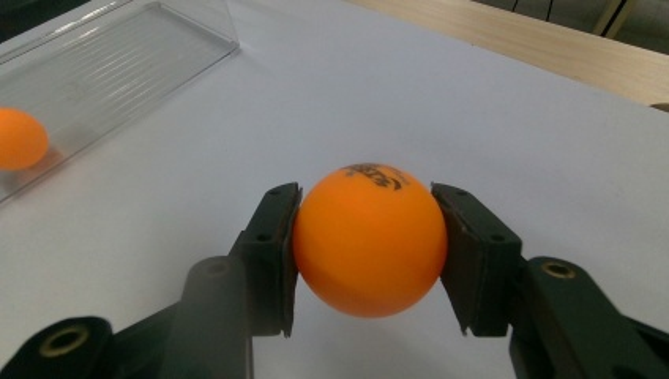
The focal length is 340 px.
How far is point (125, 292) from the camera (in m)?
0.183
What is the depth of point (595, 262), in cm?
16.7
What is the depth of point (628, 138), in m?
0.208
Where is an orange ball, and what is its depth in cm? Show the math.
Position in the image: (355, 275)
Opposite edges: (294, 240), (445, 240)
Apparent span = 445 - 294 = 151 px
Actual span: about 3.5 cm
Distance = focal length * actual span / apparent span = 340 * 3.5 / 151 = 7.9 cm
